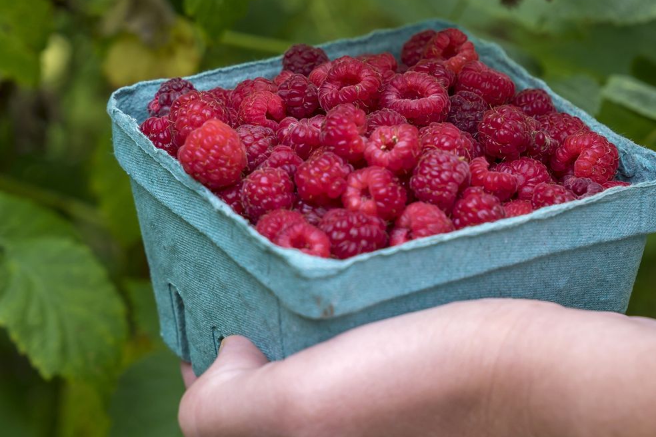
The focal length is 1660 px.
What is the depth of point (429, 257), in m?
0.407
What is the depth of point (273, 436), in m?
0.401
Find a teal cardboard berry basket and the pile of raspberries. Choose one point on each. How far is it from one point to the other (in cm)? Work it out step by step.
Teal cardboard berry basket: pixel (384, 279), depth ≈ 40.4 cm
Pile of raspberries: pixel (379, 144), depth ≈ 43.9 cm
Offset in the image plane ≈ 3.1 cm
Depth offset = 43.9 - 40.4 = 3.5 cm
Total distance = sqrt(offset in the image plane^2 + depth offset^2) = sqrt(3.1^2 + 3.5^2) = 4.7 cm
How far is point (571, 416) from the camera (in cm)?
40.0
